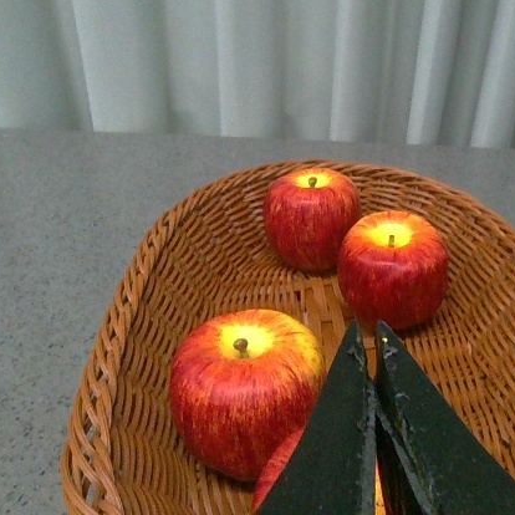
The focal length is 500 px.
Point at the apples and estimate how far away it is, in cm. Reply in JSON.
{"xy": [243, 385], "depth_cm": 19.9}
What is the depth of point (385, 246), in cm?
28.9
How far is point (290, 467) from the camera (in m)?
0.062
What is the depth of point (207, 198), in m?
0.364
